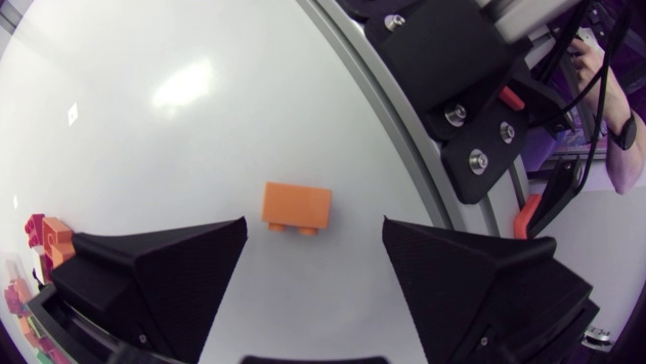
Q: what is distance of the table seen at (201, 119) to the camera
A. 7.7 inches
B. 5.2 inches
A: B
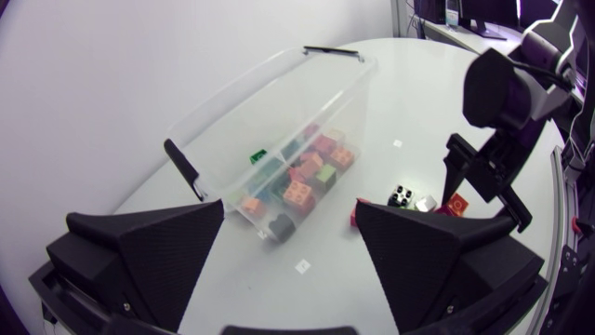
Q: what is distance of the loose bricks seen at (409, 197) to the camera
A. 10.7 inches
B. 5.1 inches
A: A
